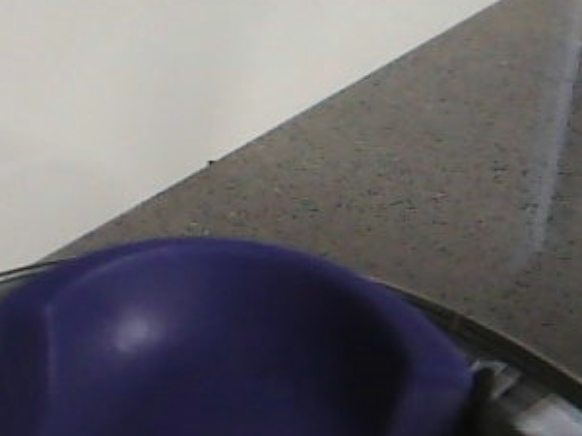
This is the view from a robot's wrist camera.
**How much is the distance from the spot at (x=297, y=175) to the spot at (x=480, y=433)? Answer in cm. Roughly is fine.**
40 centimetres

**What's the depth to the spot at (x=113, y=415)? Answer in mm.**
107 millimetres

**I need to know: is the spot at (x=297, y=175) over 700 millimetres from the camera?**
No

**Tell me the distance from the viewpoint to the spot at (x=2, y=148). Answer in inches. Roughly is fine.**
16 inches

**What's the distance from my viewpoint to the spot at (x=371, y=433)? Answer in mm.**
109 millimetres

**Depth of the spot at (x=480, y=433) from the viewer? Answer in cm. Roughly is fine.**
11 centimetres

